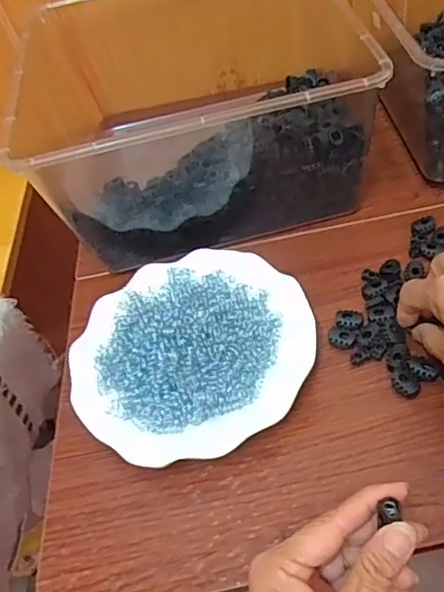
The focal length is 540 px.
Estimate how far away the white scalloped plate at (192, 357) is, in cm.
42.1
